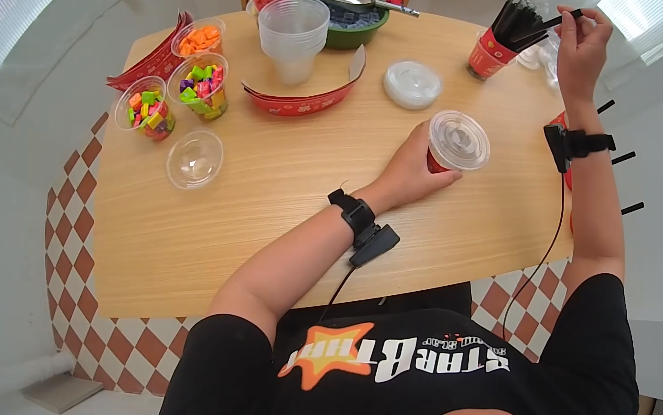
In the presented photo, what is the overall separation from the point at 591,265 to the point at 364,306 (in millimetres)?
390

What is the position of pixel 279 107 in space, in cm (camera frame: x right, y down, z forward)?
(-7.9, -14.9, 40.0)

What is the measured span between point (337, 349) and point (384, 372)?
0.049 meters

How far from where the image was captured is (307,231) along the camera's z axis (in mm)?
341

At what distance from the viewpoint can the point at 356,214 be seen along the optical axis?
35.3cm

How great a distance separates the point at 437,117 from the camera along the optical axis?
35.3 cm

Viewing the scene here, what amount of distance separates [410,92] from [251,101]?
0.268 m

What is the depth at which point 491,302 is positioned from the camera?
3.702 ft

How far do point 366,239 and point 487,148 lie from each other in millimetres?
223

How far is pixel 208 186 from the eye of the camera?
0.405 meters

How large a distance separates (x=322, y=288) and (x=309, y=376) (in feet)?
0.604

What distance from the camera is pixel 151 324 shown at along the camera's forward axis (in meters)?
1.008

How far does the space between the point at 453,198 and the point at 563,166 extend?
0.644ft

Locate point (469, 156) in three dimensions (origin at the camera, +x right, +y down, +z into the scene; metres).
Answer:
(0.185, -0.073, 0.348)

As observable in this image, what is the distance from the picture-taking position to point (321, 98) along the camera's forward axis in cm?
38.9

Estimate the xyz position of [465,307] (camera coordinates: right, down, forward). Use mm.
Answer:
(293, 218, 543)

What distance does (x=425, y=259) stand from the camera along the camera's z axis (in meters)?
0.400

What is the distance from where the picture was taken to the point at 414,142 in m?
0.374
